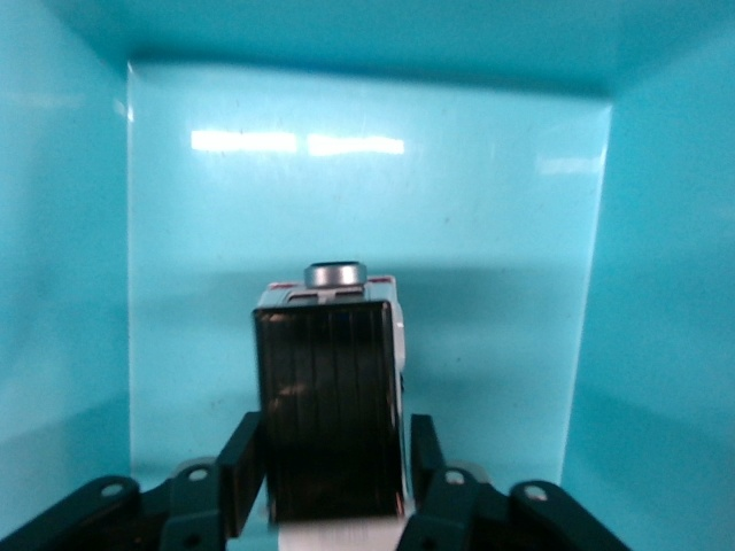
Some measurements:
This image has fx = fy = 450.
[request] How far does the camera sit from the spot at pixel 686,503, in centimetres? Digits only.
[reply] 16
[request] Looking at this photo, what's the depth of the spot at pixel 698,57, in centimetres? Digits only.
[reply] 16
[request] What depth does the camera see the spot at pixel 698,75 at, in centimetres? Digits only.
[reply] 16
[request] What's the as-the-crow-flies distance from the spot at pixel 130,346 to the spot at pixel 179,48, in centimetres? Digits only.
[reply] 13
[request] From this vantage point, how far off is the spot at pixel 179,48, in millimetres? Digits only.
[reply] 183
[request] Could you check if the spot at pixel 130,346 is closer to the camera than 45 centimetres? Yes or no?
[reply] Yes
